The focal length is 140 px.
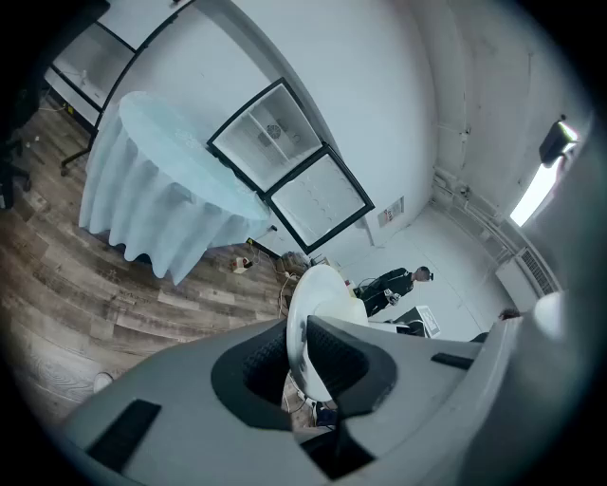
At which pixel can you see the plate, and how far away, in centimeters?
(319, 306), 13.3 centimeters

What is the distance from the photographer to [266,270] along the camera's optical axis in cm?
178.0

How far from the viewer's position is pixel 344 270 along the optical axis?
9.132ft

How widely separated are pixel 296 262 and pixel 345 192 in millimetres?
1526

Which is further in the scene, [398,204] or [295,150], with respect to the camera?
[398,204]

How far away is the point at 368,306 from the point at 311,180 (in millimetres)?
1977

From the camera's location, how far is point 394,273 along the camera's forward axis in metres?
1.884

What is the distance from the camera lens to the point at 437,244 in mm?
2023

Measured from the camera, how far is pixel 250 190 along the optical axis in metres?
0.720

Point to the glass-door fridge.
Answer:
[288, 163]

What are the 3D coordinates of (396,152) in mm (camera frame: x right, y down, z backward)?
(1085, -1071, -1333)

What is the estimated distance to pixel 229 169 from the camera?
630 mm

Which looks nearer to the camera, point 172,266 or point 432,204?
point 172,266

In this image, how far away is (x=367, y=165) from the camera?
137.5cm

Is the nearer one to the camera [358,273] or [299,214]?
[299,214]

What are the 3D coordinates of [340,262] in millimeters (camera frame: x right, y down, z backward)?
(695, 353, -2633)

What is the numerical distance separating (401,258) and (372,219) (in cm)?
100.1

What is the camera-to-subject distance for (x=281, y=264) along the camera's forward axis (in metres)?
2.070

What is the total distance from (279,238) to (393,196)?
1745 mm

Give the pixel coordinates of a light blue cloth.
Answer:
(156,181)
